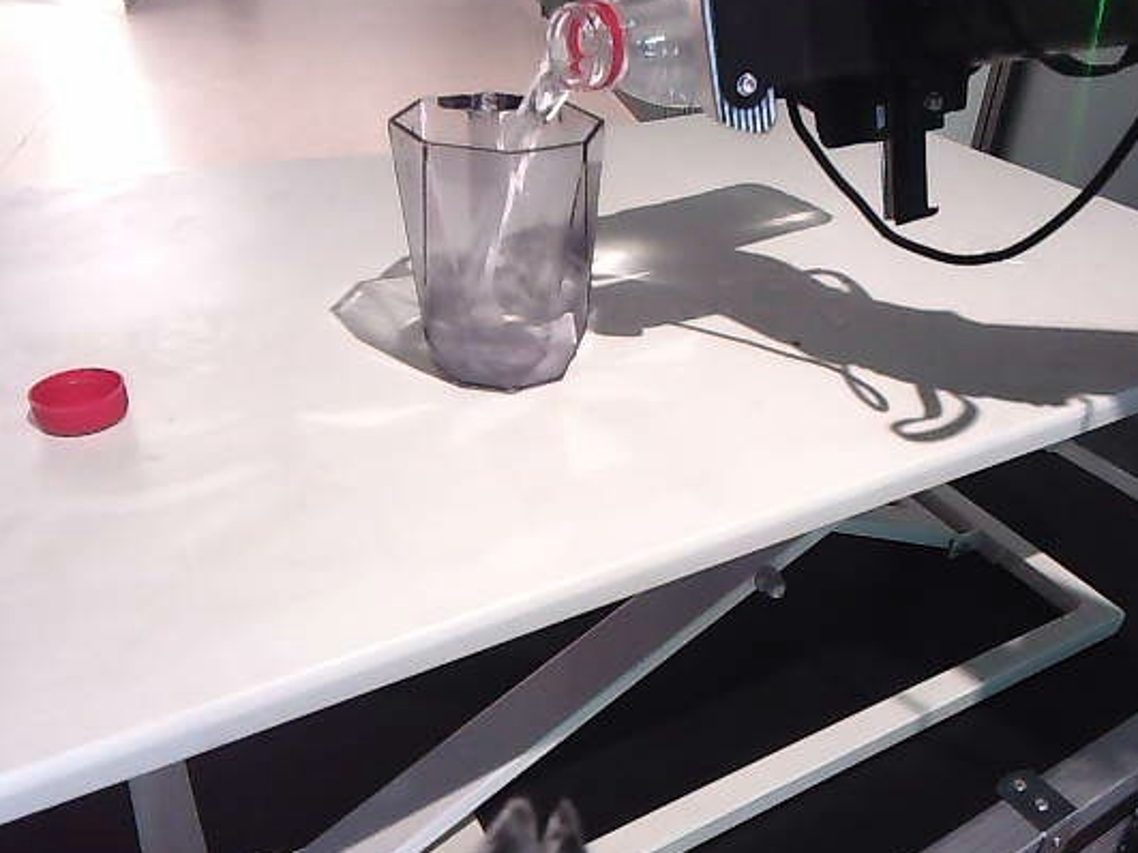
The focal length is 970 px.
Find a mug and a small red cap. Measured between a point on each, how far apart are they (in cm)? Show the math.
Mug: pixel (498, 260), depth ≈ 37.1 cm
Small red cap: pixel (78, 399), depth ≈ 36.2 cm
Difference across the image ≈ 16.3 cm
Depth difference = 37.1 − 36.2 = 0.9 cm
Straight-line distance = √(difference across the image² + depth difference²) = √(16.3² + 0.9²) = 16.3 cm
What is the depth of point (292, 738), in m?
0.535
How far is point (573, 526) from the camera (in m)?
0.334
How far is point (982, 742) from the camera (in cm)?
59.4
